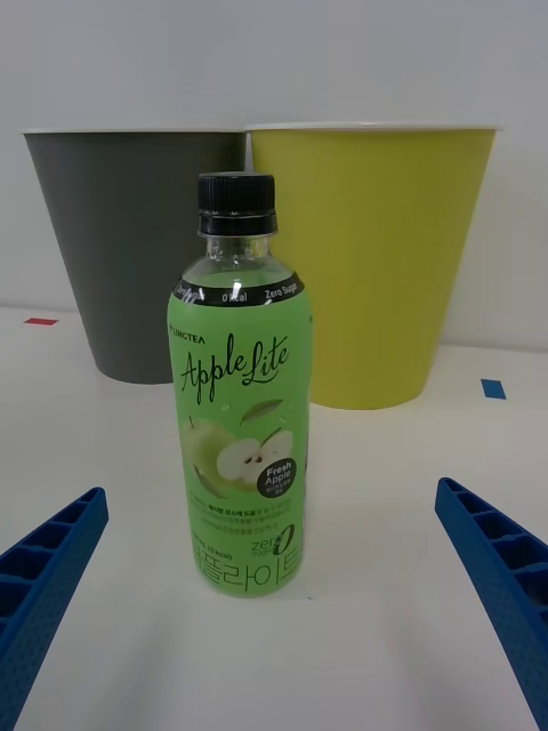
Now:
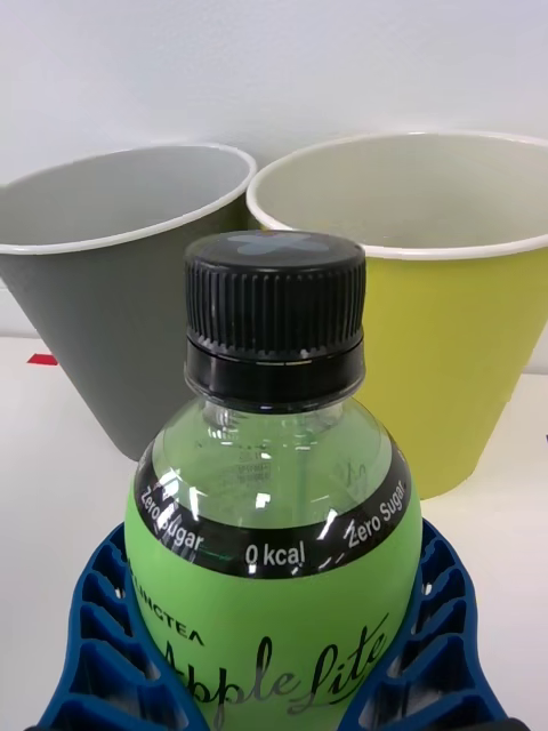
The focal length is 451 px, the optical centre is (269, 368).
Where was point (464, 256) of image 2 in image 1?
[394, 126]
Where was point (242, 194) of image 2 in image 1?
[241, 132]
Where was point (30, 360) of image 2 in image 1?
[27, 321]
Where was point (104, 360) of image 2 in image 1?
[114, 250]
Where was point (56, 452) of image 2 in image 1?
[44, 373]
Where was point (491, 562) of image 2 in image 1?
[432, 444]
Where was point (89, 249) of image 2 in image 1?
[125, 133]
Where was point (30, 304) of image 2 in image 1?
[63, 191]
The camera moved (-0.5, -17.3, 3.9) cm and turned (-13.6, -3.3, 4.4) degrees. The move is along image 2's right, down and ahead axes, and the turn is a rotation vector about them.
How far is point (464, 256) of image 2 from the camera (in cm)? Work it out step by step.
In image 1: (394, 126)
Lens distortion: small
Without the rotation = (394, 126) rotated by (13.6, 3.3, -4.4) degrees = (421, -55)
Shift in y = -55 - 256 = -311 px
Pixels from centre = -55 - 368 = -423 px
Depth = (focal length · move down - pixels from centre · move ahead) / shift = (451 · (-17.3) - (-423) · 3.9) / (-311) = (-7802.3 - (-1649.7)) / (-311) = -6152.6 / (-311) = 19.8 cm
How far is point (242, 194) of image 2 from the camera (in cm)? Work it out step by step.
In image 1: (241, 132)
Lens distortion: small
Without the rotation = (241, 132) rotated by (13.6, 3.3, -4.4) degrees = (239, -23)
Shift in y = -23 - 194 = -217 px
Pixels from centre = -23 - 368 = -391 px
Depth = (focal length · move down - pixels from centre · move ahead) / shift = (451 · (-17.3) - (-391) · 3.9) / (-217) = (-7802.3 - (-1524.9)) / (-217) = -6277.4 / (-217) = 28.9 cm
